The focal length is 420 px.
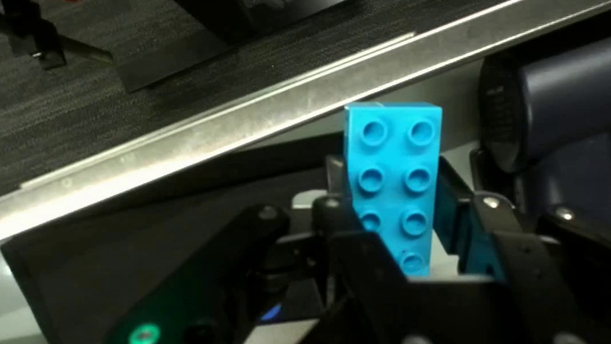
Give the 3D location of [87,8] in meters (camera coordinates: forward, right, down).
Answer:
(1.143, -0.593, -0.445)

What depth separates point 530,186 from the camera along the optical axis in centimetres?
20.6

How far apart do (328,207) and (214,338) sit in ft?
0.172

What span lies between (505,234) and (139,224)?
0.206m

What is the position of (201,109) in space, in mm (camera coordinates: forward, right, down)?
(1153, -284, -172)

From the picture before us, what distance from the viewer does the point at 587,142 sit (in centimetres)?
19.6

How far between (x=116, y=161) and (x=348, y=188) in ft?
0.420

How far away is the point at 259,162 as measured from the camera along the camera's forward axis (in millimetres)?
241

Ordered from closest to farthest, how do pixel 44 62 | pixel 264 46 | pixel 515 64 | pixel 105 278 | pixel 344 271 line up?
pixel 344 271, pixel 515 64, pixel 105 278, pixel 44 62, pixel 264 46

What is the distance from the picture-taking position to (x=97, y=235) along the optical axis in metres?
0.251

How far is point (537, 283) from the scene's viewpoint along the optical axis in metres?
0.084

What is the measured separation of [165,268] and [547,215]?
0.653ft

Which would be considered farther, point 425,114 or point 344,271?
point 425,114

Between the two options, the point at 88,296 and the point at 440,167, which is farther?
the point at 88,296

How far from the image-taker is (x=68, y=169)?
213mm

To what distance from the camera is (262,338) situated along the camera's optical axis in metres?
0.228

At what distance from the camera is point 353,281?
0.086 m

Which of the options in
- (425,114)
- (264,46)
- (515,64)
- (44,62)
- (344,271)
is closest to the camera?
(344,271)

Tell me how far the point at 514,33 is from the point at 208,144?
0.484 ft

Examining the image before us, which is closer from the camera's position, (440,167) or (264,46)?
(440,167)

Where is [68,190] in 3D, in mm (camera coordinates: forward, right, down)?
(214, -119, 9)

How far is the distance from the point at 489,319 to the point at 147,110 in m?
1.196

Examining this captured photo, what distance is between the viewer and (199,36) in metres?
1.051
